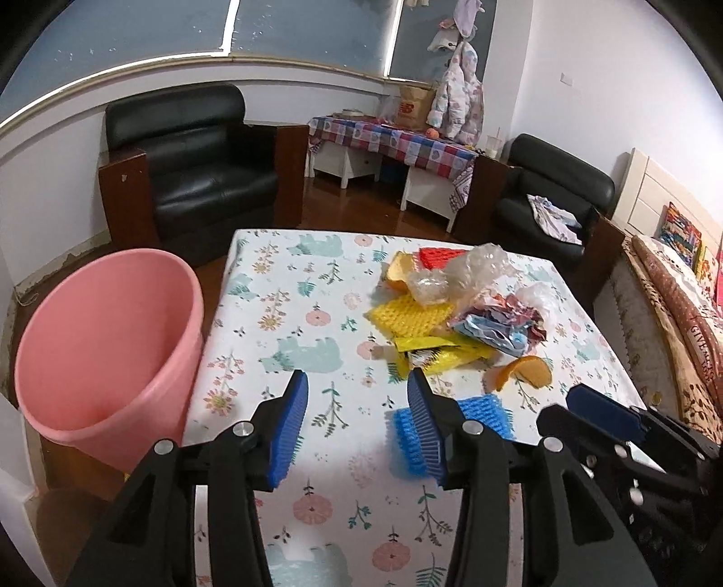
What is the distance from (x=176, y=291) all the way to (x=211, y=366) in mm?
103

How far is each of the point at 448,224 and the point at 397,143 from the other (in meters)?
0.608

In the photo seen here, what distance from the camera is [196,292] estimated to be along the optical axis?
205 mm

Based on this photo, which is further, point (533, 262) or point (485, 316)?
point (533, 262)

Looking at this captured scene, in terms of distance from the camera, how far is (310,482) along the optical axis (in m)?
0.150

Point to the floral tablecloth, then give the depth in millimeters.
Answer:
[289, 289], 283 millimeters

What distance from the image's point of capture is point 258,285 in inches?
10.95

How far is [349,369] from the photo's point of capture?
0.225 meters

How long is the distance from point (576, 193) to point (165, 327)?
206.8 centimetres

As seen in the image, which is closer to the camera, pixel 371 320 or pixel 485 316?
pixel 485 316

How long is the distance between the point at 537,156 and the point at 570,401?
1.976 meters

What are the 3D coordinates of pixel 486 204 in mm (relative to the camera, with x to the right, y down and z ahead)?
(690, -555, 1333)

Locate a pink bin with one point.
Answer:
[104, 343]

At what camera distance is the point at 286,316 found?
10.06 inches

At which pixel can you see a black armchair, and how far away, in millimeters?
(199, 163), 1093 millimeters

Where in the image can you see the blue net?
(488, 416)

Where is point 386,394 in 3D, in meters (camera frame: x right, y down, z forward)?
(0.021, 0.069, 0.212)

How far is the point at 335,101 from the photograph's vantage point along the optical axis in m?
1.822

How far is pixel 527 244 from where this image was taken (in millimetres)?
1229

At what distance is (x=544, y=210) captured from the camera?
1189 mm

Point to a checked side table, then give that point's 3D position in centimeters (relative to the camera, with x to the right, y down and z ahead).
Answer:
(393, 140), at (21.4, -105.0, 152.9)

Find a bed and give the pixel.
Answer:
(669, 289)

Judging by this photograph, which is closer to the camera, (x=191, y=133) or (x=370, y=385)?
(x=370, y=385)
